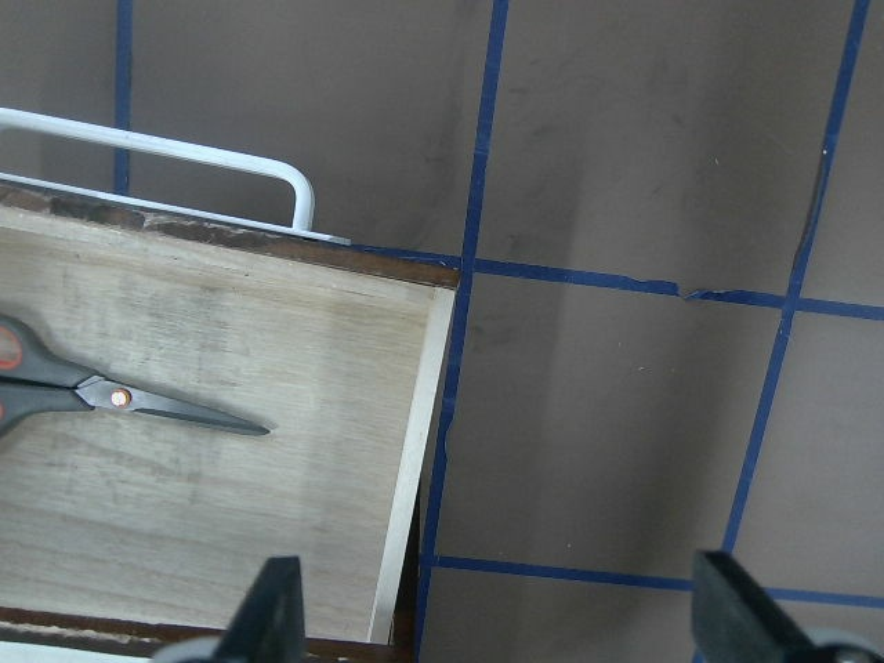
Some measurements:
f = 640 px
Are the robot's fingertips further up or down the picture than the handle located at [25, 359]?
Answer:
down
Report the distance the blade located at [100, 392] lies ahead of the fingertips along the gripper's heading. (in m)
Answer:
0.183 m
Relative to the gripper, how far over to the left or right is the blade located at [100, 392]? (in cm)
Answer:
left by 19.7 cm
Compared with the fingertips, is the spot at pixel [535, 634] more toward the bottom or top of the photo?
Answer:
bottom
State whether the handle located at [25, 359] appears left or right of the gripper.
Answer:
left
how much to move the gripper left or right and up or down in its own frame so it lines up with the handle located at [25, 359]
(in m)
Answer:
left by 0.233 m / up by 0.027 m
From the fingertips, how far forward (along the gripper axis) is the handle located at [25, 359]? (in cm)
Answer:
17.9 cm
